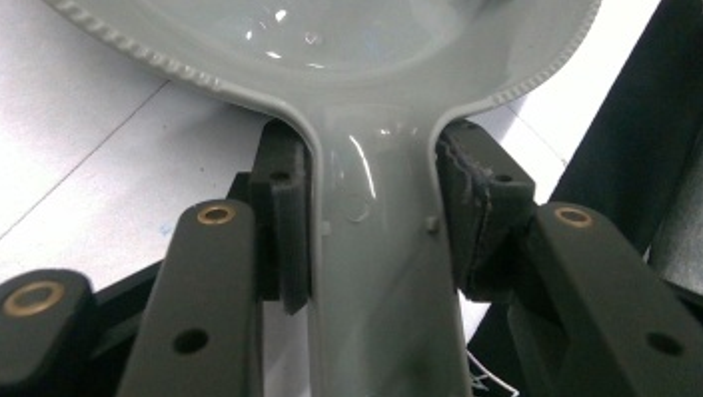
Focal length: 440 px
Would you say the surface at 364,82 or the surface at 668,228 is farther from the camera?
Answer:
the surface at 668,228
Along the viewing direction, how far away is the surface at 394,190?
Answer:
approx. 91 millimetres
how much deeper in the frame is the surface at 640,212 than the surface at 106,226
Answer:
approx. 148 millimetres
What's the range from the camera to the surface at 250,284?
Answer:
approx. 61 millimetres
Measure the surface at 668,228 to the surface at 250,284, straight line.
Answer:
approx. 258 millimetres
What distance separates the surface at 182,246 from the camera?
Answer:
approx. 67 millimetres
